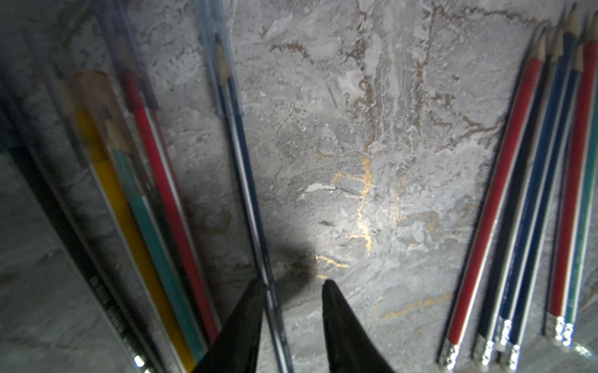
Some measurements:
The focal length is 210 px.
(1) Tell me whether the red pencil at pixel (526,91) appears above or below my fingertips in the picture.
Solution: The red pencil at pixel (526,91) appears above the fingertips in the picture.
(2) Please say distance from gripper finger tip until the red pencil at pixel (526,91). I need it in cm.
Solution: Around 15.3 cm, I'd say.
